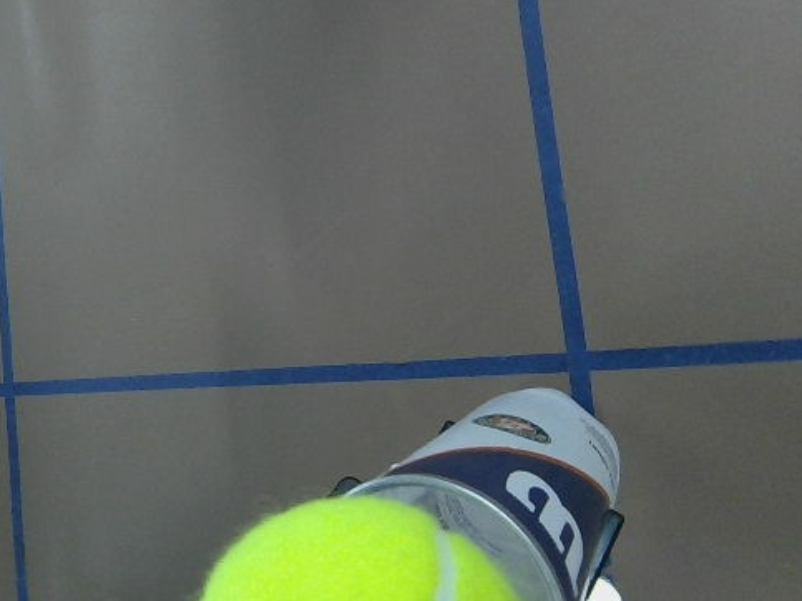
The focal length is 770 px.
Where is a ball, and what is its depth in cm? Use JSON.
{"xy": [336, 576], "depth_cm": 13.1}
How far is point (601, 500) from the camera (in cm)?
27.2
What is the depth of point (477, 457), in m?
0.25
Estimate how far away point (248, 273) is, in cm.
48.0
